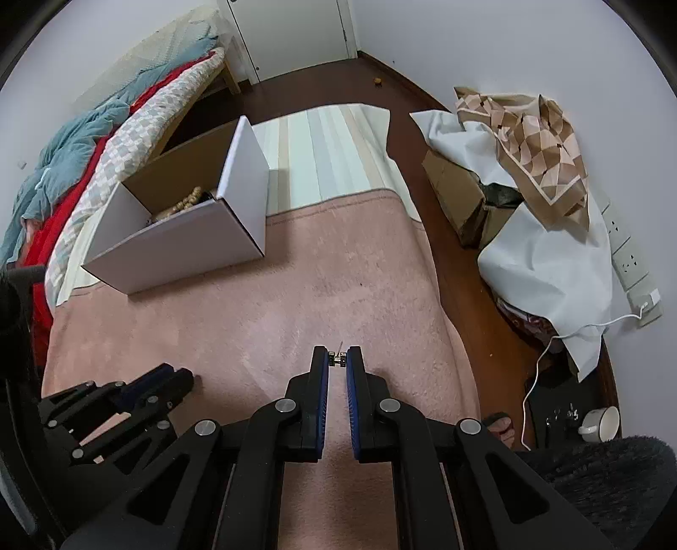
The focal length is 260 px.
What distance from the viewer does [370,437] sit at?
0.07 m

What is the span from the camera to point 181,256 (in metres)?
0.18

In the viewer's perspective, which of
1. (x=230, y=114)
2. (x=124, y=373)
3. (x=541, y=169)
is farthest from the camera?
(x=230, y=114)

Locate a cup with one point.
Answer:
(601, 423)

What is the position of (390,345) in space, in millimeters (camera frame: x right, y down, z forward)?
(33, 36, 156)

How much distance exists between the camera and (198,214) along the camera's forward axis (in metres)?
0.15

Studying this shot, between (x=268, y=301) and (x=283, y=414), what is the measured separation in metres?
0.12

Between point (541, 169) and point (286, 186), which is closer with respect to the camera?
point (286, 186)

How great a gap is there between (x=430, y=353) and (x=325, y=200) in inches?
5.88

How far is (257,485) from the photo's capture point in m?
0.04

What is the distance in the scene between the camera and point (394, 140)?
0.92 m

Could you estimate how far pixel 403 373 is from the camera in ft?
0.48

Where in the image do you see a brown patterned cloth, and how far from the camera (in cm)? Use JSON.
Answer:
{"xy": [538, 140], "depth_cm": 37.6}

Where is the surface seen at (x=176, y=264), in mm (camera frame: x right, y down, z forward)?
(-134, -19, 189)

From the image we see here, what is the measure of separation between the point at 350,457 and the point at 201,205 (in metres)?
0.18

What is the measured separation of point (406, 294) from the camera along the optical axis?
16.9 centimetres

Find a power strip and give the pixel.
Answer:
(635, 271)

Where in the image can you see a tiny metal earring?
[338,358]

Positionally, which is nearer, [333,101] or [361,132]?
[361,132]

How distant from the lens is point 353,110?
0.971 feet

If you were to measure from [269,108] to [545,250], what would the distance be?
157.7 cm

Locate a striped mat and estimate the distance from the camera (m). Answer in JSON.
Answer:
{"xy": [330, 157], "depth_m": 0.245}
